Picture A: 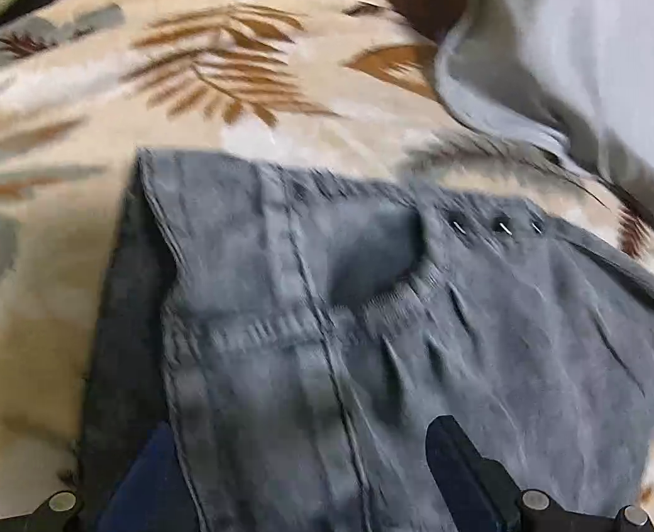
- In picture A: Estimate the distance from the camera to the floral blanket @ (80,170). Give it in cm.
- Looks like 16.8 cm.
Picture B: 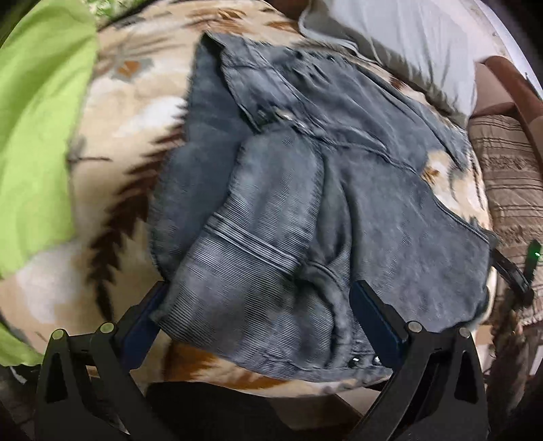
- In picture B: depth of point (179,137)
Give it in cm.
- Around 15.4 cm.
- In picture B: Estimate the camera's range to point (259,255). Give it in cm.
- Roughly 13.2 cm from the viewpoint.
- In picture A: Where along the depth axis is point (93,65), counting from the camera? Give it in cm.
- Roughly 18.3 cm from the viewpoint.
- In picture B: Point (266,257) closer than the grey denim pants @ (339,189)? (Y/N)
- Y
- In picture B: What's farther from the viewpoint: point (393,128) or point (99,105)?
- Point (393,128) is deeper.
